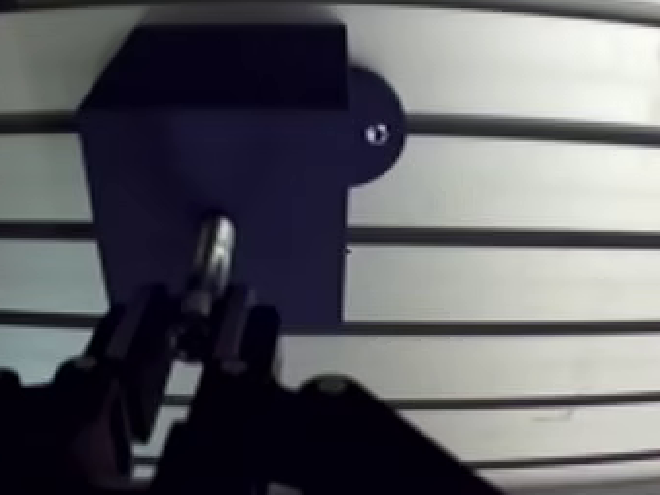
- What distance separates pixel (649, 369) from the camera? Measure in millimeters. Number only.
= 350
- How far is pixel (476, 143) away from pixel (57, 39)? Measure in millimeters. Number only.
= 160
- Please tell me the depth of pixel (57, 39) as seen from the camera. Measure in millimeters. Number only.
= 250
- Looking at this photo, is pixel (10, 330) or pixel (378, 22) farther from where the picture was taken?
= pixel (10, 330)
- How far does pixel (573, 466) sit from pixel (242, 184)? Measure in millimeters. Number only.
= 288
- What depth would a depth sensor at the camera report for pixel (573, 466)? Measure in millimeters. Number only.
= 396
- Which lies at the greater depth: pixel (476, 143) or pixel (242, 184)?
= pixel (476, 143)
- Pixel (649, 369) and pixel (378, 22): distance? Measure in millimeters. Number only.
= 224
